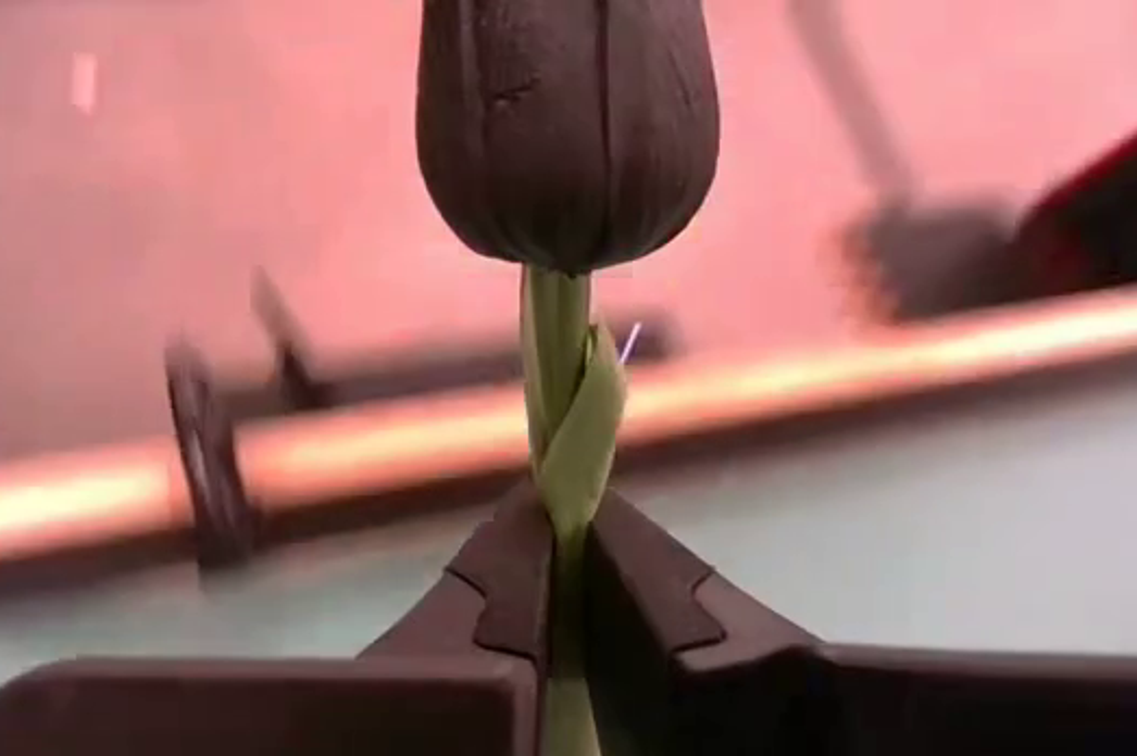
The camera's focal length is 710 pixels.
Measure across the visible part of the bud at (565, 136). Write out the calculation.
Actual size ≈ 3.6 cm
Endpoints: (418, 136), (718, 136)
Apparent size = 718 - 418 = 300 px
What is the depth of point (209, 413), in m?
0.24
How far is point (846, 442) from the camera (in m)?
0.29
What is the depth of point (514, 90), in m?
0.08
